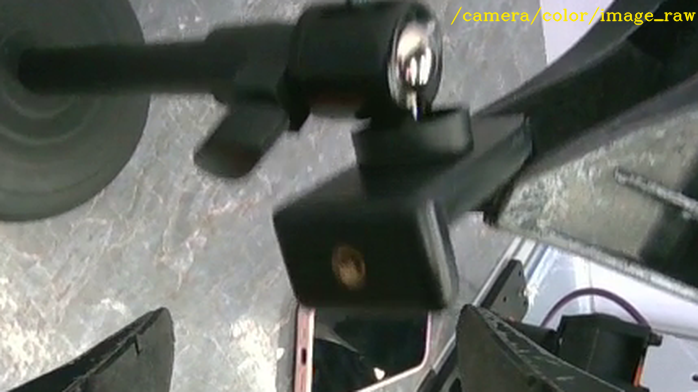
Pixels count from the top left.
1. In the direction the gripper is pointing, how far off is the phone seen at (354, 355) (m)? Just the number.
0.133
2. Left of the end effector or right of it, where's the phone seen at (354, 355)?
right
